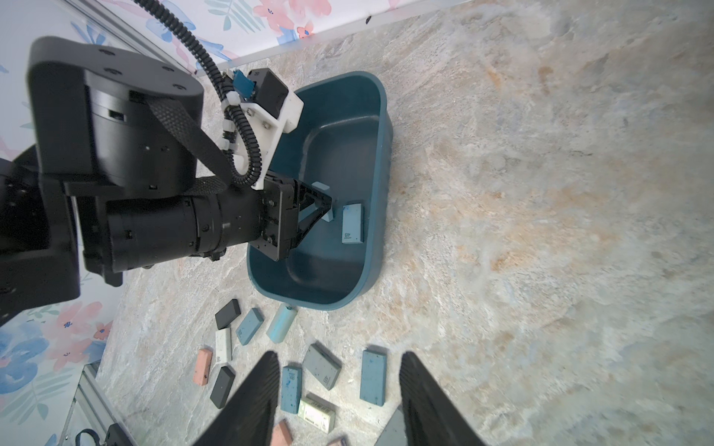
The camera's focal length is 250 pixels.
In the gripper's forward direction, the gap from the tips to the marble near (541, 288) measures 0.11 m.
To center on the marble near (541, 288), the arm must translate right.
Of the pale grey block eraser near (353, 209) and the light blue eraser near (251, 322), the fingertips are closer to the pale grey block eraser.
Relative to the gripper, the white eraser near (224, 333) is on the left.
Looking down the gripper's axis, the fingertips are behind the white eraser near (224, 333) by 0.20 m.
